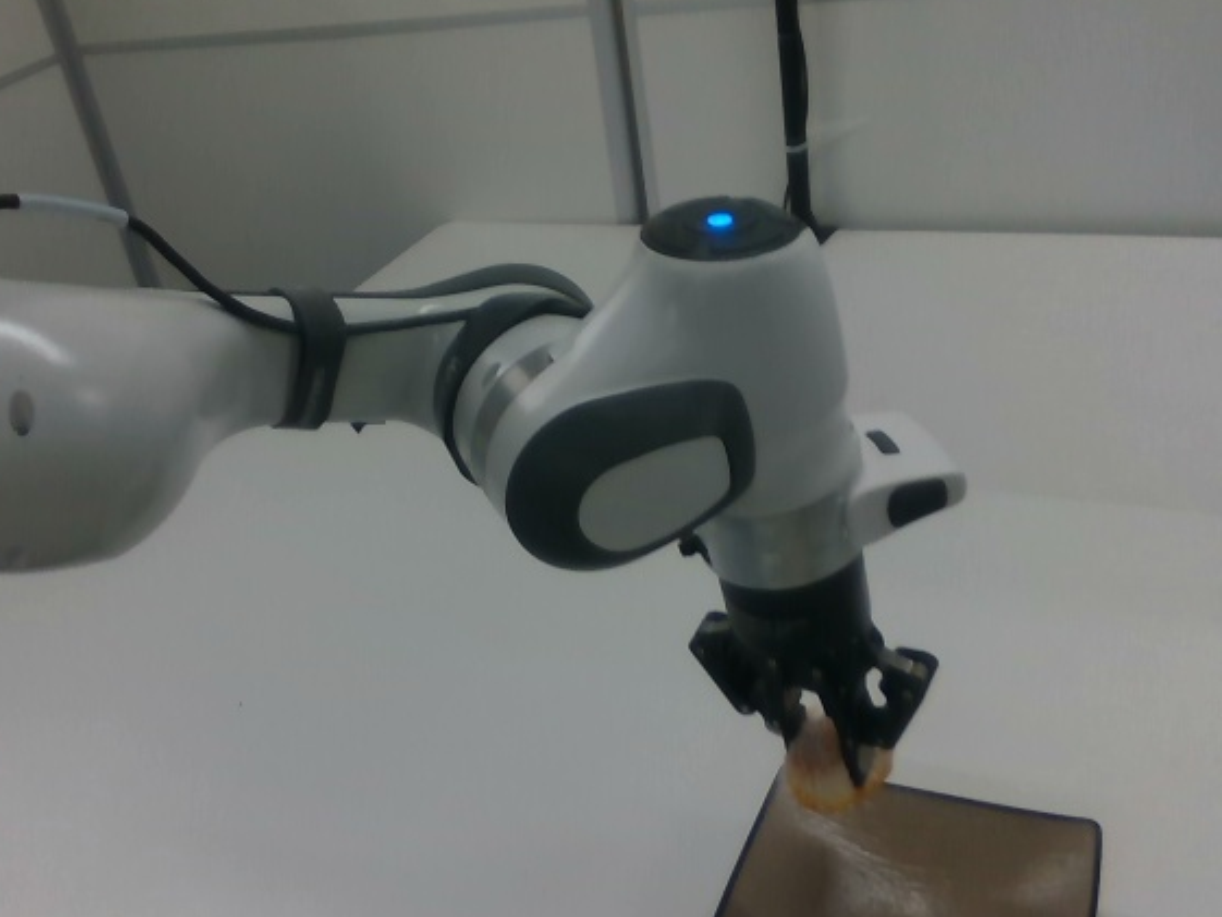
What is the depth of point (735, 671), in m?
0.75
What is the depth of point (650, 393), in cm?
54.9
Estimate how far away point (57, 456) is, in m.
0.45
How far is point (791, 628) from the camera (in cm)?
66.1
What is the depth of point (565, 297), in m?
0.64
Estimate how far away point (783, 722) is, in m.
0.75
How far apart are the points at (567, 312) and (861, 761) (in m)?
0.32
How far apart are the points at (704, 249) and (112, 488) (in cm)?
25.3
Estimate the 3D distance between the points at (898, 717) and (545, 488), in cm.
26.9
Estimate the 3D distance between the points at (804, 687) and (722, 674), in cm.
5.0
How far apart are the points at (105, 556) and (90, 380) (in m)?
0.07
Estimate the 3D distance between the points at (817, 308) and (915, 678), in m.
0.23
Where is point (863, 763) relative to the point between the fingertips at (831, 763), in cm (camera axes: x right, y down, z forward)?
1.2, -0.5, -2.8
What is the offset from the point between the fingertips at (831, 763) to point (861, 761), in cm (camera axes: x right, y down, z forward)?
1.1, -0.7, -2.8
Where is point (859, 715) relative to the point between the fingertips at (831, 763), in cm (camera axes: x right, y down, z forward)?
0.6, -3.5, -4.2
